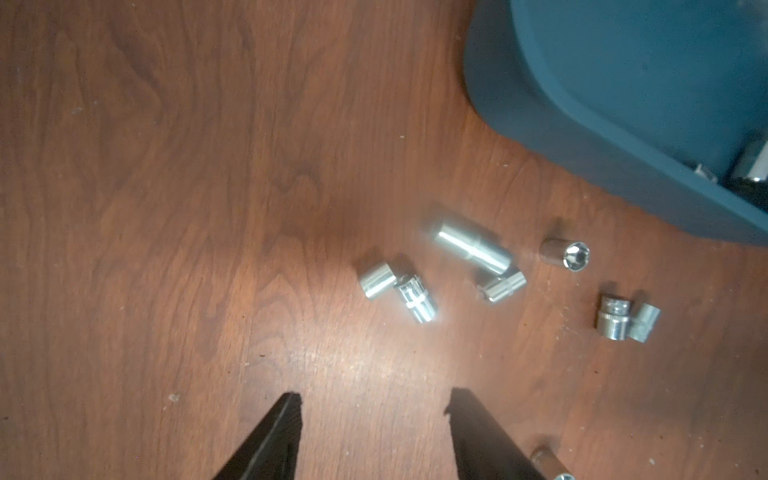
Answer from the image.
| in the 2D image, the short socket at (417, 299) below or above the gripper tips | above |
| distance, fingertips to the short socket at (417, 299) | 68mm |
